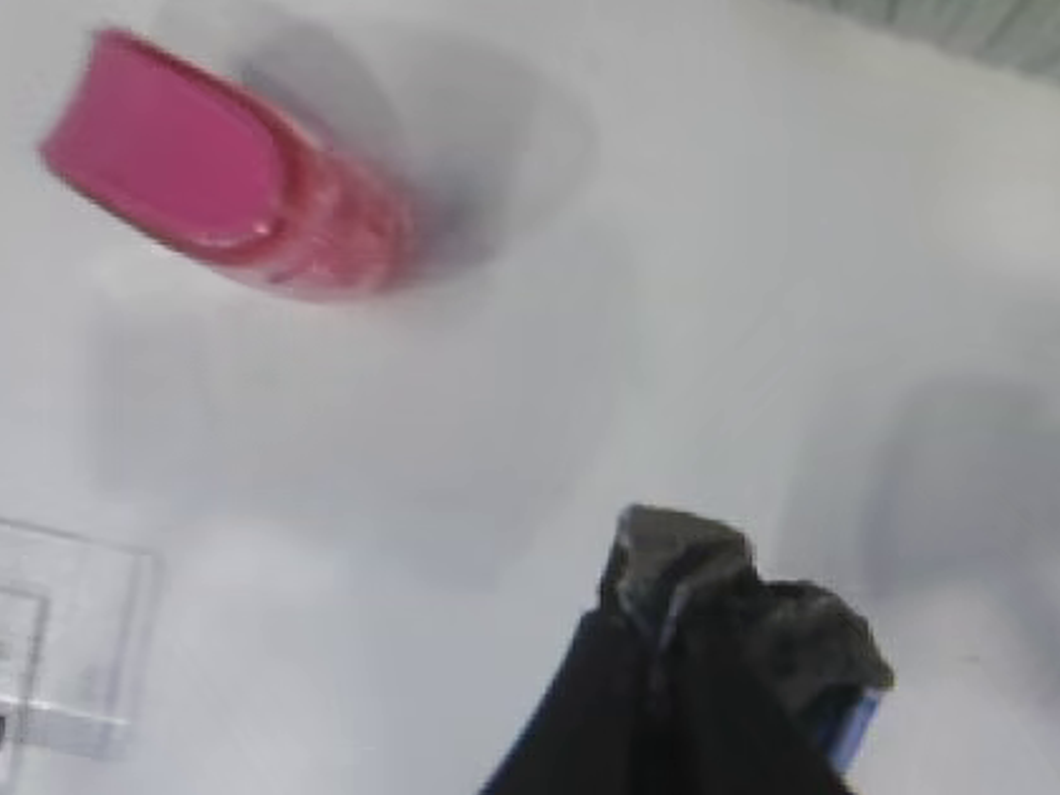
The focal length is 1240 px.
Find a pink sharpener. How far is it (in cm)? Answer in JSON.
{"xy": [170, 145], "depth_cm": 13.3}
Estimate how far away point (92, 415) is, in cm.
17.1
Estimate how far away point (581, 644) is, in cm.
10.8
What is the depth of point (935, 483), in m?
0.162
